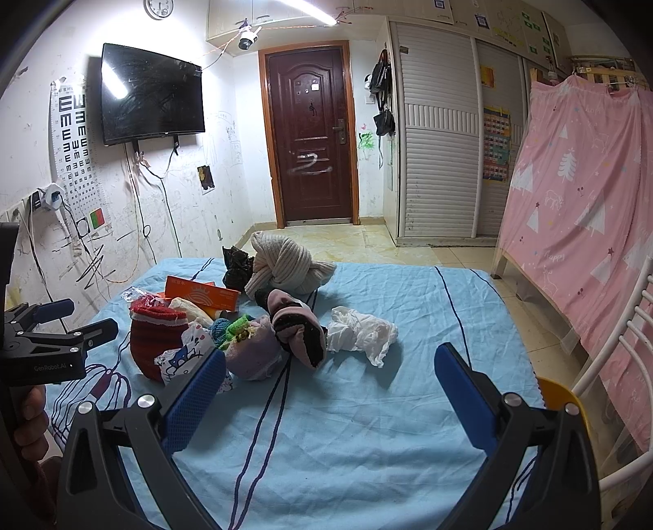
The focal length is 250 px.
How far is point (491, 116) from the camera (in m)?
1.485
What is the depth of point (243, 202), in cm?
243.0
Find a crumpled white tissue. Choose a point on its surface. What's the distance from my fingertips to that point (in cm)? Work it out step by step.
Where the fingertips would meet: pixel (330, 347), depth ≈ 12.9 cm
Crumpled white tissue: pixel (361, 332), depth ≈ 20.8 cm
Forward = object depth − fingertip depth = 20.8 − 12.9 = 7.9 cm
Right of the fingertips ≈ 2.7 cm
Down from the fingertips ≈ 1.0 cm
Straight-line distance = √(forward² + right² + down²) = √(7.9² + 2.7² + 1.0²) = 8.4 cm
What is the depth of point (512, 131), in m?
1.515
